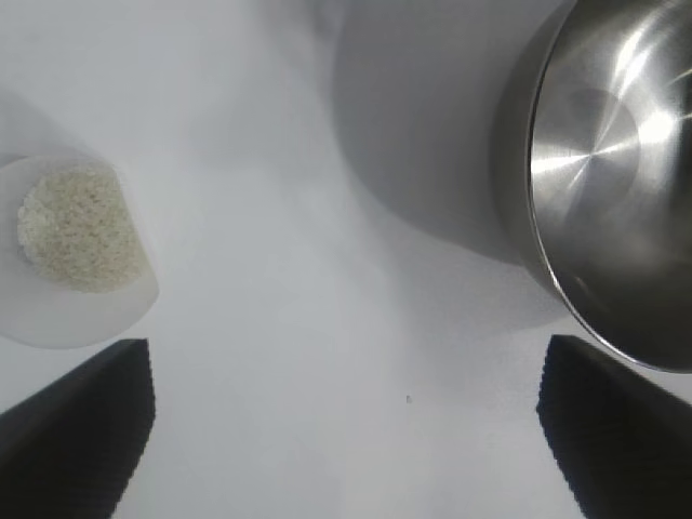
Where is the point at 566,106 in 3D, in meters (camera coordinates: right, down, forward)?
(0.119, -0.078, 0.316)

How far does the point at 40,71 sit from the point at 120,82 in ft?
0.110

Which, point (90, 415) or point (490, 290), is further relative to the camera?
point (490, 290)

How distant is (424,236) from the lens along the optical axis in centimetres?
33.1

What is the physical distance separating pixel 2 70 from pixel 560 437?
26.9cm

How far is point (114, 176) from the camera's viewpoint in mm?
267

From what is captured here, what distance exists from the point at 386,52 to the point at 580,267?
17.1 cm

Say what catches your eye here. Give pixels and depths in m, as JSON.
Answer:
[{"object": "scoop", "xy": [76, 261], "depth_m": 0.270}, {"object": "bowl", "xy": [616, 162], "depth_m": 0.338}]

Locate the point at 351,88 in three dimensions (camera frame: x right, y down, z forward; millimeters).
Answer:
(-1, -83, 294)

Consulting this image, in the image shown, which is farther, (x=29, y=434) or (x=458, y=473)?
(x=458, y=473)

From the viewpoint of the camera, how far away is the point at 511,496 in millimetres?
404

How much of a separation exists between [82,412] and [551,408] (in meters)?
0.091

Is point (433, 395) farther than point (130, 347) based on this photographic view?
Yes

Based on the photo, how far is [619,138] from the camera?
33.3cm

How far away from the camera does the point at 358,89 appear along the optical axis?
0.295m

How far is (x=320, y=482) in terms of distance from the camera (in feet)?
1.141

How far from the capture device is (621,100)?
0.325 metres

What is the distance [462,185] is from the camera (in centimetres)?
33.0
